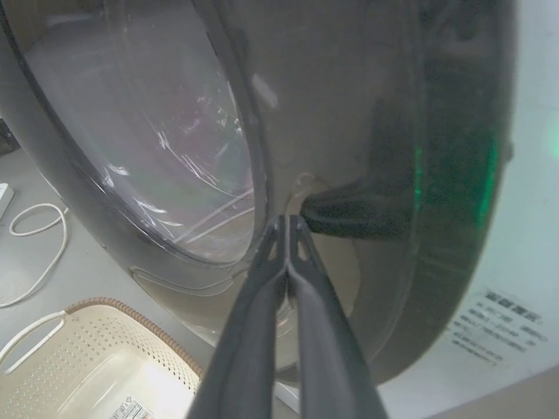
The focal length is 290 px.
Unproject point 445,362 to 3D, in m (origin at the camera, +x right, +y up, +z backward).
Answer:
(0.092, -0.085, -0.154)

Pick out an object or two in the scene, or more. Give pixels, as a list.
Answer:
- door (433,175)

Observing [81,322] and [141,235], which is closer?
[141,235]

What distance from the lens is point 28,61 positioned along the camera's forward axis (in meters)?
0.272

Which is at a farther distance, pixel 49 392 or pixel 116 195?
pixel 49 392

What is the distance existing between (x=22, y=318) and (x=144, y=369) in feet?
0.982

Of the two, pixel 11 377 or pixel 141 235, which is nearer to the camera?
pixel 141 235

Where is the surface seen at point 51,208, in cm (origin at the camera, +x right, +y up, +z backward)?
(-64.3, 0.3, -78.6)

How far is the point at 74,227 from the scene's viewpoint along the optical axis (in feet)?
2.438

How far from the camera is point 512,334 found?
4.63 inches

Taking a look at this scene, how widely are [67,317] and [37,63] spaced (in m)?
0.367

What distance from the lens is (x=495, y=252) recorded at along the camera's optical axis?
0.103 meters

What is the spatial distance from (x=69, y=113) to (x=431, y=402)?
1.404ft

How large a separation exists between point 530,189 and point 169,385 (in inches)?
23.40

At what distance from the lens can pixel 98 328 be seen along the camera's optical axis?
19.26 inches

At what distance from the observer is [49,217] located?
2.500ft

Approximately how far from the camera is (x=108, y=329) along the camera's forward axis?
19.68 inches

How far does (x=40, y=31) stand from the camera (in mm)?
253
